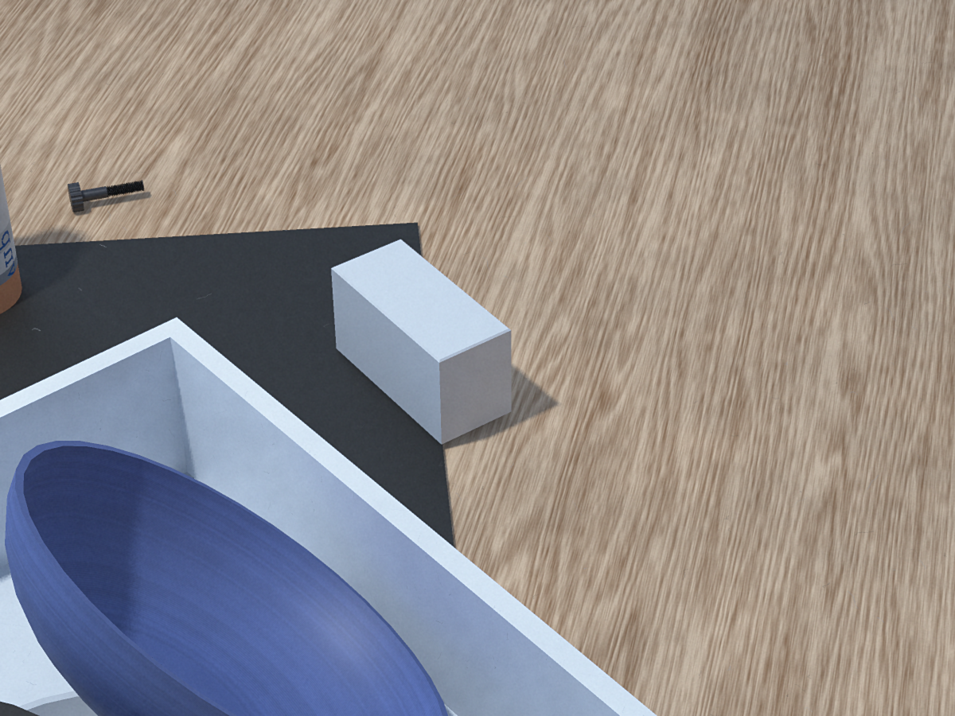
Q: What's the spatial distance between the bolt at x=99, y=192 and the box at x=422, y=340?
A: about 0.243 m
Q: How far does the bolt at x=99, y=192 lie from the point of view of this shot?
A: about 1.075 m
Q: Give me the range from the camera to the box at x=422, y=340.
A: about 0.913 m
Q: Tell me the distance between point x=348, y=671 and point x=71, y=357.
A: about 0.264 m
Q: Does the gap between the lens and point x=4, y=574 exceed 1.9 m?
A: no
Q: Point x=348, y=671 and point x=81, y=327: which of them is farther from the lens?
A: point x=81, y=327
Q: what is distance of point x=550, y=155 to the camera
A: about 1.114 m
